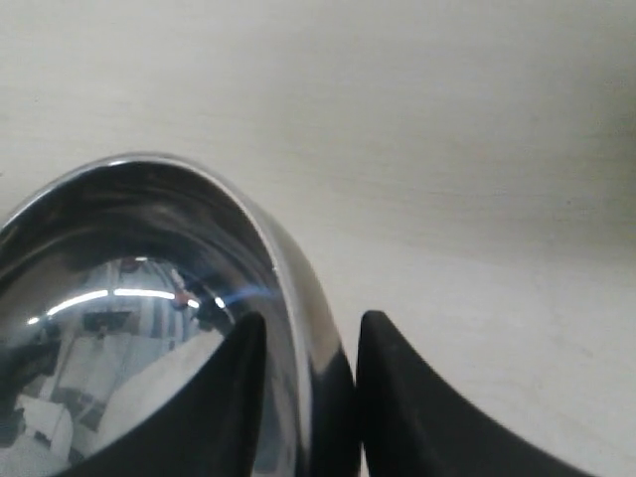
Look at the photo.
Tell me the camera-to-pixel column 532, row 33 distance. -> approximately 19.1 centimeters
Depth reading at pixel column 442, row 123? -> approximately 18.6 centimeters
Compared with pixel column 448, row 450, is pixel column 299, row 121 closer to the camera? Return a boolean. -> false
